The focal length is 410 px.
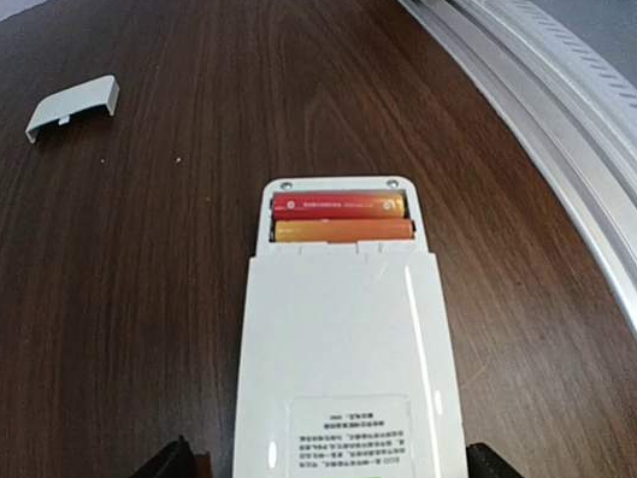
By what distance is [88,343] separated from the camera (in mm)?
118

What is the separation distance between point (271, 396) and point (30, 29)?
48.5 cm

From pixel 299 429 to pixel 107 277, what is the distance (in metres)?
0.092

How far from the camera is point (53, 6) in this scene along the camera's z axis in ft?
1.256

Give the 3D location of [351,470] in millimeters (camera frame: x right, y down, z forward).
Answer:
(7, 51, 79)

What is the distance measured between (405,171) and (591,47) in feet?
0.737

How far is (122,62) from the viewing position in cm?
24.0

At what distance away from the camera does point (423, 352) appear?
95mm

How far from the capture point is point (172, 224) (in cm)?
14.8

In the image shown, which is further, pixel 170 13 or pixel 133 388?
pixel 170 13

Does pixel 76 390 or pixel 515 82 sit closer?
pixel 76 390

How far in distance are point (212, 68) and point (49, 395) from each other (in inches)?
7.50

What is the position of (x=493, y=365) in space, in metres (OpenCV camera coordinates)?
(0.052, 0.037, 0.110)

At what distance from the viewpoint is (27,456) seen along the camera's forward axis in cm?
9.4

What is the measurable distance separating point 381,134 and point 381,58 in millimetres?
73

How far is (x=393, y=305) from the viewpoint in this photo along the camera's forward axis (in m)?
0.103

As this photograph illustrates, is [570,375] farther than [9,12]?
No

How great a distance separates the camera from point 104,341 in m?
0.119

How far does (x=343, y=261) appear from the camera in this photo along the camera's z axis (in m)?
0.112

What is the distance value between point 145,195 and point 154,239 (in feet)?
0.083

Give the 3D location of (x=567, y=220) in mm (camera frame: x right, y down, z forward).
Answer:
(100, -8, 142)

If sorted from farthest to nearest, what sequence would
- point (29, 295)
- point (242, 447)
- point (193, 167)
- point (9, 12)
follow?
point (9, 12)
point (193, 167)
point (29, 295)
point (242, 447)

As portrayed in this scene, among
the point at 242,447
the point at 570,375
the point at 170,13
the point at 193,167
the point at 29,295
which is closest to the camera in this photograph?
the point at 242,447
